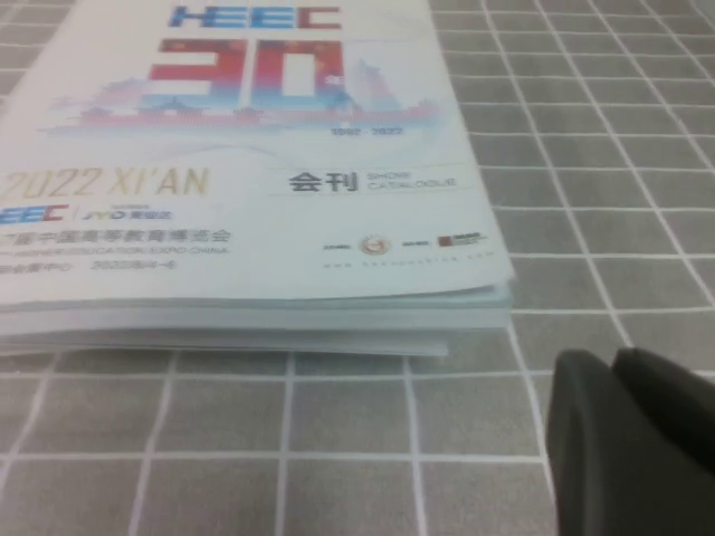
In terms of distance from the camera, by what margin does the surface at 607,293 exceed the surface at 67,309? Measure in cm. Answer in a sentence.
With the surface at 67,309 set to zero depth, the surface at 607,293 sits at 8.0 centimetres.

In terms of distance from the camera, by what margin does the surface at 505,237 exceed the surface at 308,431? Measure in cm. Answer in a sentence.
With the surface at 308,431 set to zero depth, the surface at 505,237 sits at 8.3 centimetres.

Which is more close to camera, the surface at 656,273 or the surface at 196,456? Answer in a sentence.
Of the surface at 656,273 and the surface at 196,456, the lower depth value goes to the surface at 196,456.

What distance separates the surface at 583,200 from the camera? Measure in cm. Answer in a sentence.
The camera is separated from the surface at 583,200 by 35.5 centimetres.

